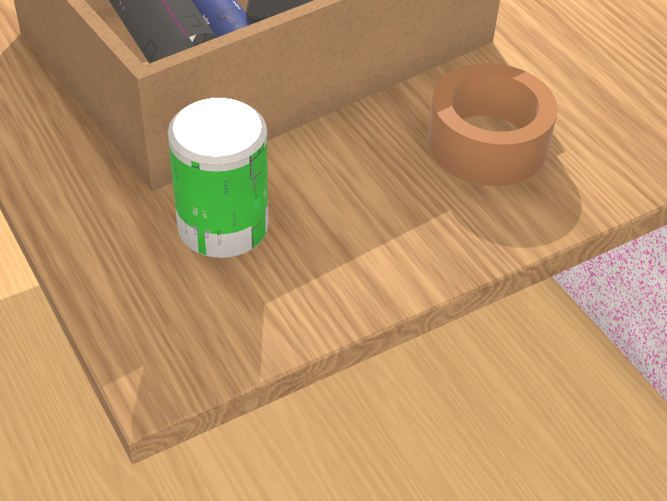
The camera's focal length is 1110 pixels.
Query: Need to know the nearer one: the can at (x=219, y=176) or the point at (x=373, y=136).
Options: the point at (x=373, y=136) | the can at (x=219, y=176)
Result: the can at (x=219, y=176)
Query: Can you tell how far the point at (x=434, y=49) is from the camera?
Options: 25.3 centimetres | 104.9 centimetres | 40.6 centimetres | 65.3 centimetres
Result: 104.9 centimetres
Query: The point at (x=383, y=81) vs the point at (x=597, y=469): is the first one farther from the camera?
Options: Yes | No
Result: No
Query: How far does the camera sit from the point at (x=200, y=1)?
Options: 62.3 centimetres | 100.6 centimetres | 23.9 centimetres | 38.6 centimetres
Result: 100.6 centimetres
Query: is the point at (x=426, y=407) closer than 250 centimetres to the camera
Options: No | Yes
Result: Yes
